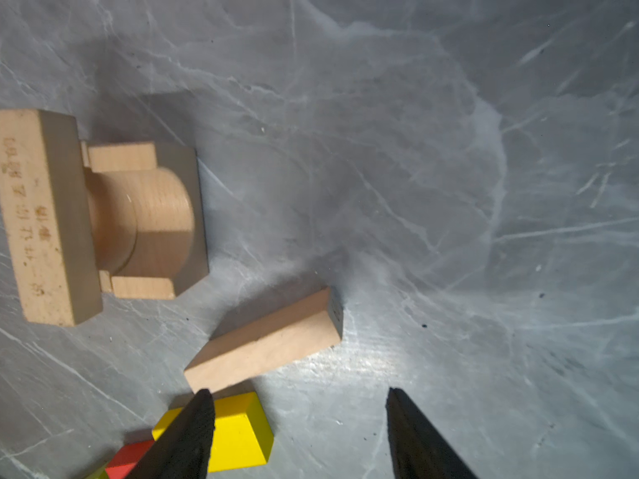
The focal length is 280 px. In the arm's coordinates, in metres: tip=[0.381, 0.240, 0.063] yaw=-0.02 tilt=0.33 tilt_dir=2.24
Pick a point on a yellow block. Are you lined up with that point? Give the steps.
Yellow block: at (243, 434)
Spot straight below the gripper: (308, 361)
Error right in the picture ≈ -0.034 m
Error up in the picture ≈ -0.050 m
Picture right, in the arm's axes = (cos(yaw), sin(yaw)) = (cos(-0.02), sin(-0.02)) = (1.000, -0.020)
Picture up, in the arm's axes = (-sin(yaw), cos(yaw)) = (0.020, 1.000)
Move = error right × picture right + error up × picture up = -0.034 × (1.000, -0.020) + (-0.050) × (0.020, 1.000) = (-0.035, -0.049) m
New position = tip + move = (0.381, 0.240) + (-0.035, -0.049) = (0.346, 0.191) m
Distance to move = √((-0.035)² + (-0.049)²) = 0.060 m
Lined up (within 0.02 m)? 0.060 ≥ 0.02, so no
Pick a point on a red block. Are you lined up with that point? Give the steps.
Red block: at (129, 455)
Spot straight below the gripper: (308, 361)
Error right in the picture ≈ -0.111 m
Error up in the picture ≈ -0.084 m
Picture right, in the arm's axes = (cos(yaw), sin(yaw)) = (cos(-0.02), sin(-0.02)) = (1.000, -0.020)
Picture up, in the arm's axes = (-sin(yaw), cos(yaw)) = (0.020, 1.000)
Move = error right × picture right + error up × picture up = -0.111 × (1.000, -0.020) + (-0.084) × (0.020, 1.000) = (-0.113, -0.082) m
New position = tip + move = (0.381, 0.240) + (-0.113, -0.082) = (0.268, 0.158) m
Distance to move = √((-0.113)² + (-0.082)²) = 0.140 m
Lined up (within 0.02 m)? 0.140 ≥ 0.02, so no
